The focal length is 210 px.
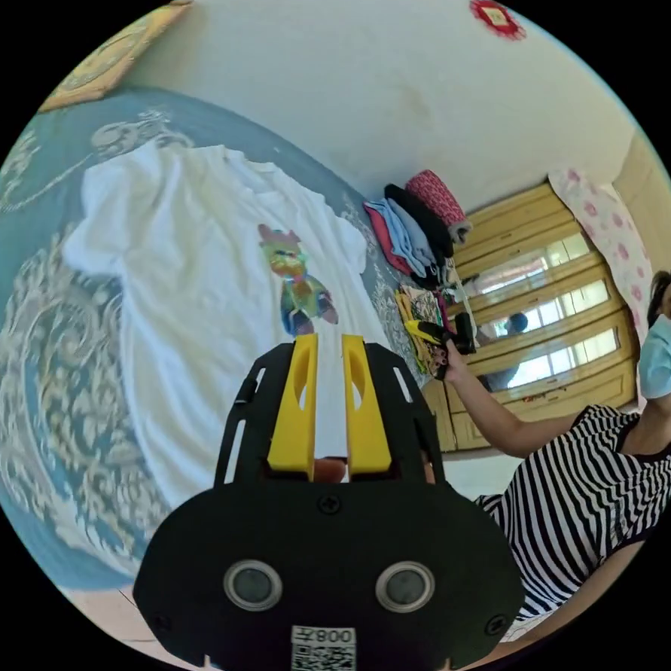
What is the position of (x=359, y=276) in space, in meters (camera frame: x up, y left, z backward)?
(0.162, -0.066, -0.568)

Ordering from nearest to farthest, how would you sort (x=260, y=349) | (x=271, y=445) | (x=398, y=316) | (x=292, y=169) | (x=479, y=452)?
(x=271, y=445) < (x=260, y=349) < (x=292, y=169) < (x=398, y=316) < (x=479, y=452)

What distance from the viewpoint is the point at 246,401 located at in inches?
3.13

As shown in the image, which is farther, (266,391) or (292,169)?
(292,169)

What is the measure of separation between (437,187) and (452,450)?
1.907 metres

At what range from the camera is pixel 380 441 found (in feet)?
0.219

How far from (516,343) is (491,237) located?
0.810 m

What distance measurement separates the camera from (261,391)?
0.273 feet

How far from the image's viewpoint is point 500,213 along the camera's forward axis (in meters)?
1.174

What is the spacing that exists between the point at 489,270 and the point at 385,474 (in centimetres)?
177.6

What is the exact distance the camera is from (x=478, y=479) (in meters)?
1.335

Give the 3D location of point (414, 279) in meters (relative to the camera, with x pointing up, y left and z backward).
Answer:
(0.297, -0.418, -1.058)

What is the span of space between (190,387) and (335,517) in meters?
0.211

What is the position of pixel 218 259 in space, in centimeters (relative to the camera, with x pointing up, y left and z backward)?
(10.8, 16.3, -26.0)

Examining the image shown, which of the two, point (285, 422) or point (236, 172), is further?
point (236, 172)

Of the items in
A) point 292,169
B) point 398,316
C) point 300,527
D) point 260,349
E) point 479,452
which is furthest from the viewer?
point 479,452

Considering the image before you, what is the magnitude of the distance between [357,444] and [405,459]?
0.056ft

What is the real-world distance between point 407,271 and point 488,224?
1.024 metres

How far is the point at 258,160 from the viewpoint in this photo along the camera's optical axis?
389 millimetres

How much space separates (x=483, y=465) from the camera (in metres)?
1.321

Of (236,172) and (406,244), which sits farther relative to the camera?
(406,244)

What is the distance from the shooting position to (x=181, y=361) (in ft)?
0.615

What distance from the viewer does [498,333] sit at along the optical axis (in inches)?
51.72
